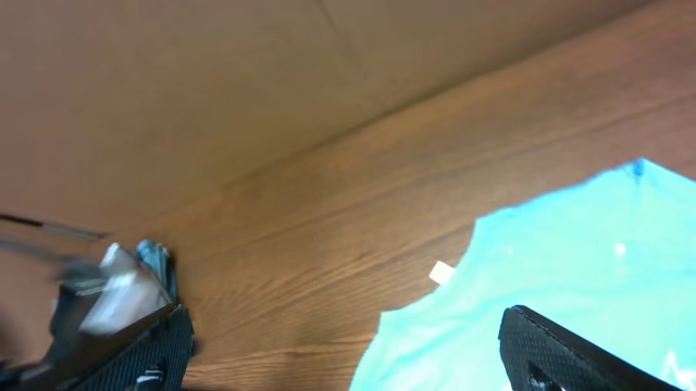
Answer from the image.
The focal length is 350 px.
Ignoring sideways offset, the blue cloth at (581, 254) is ahead of the fingertips along the gripper's pointing direction by 27.8 cm.
To line up with the blue cloth at (581, 254), the gripper must shift right.
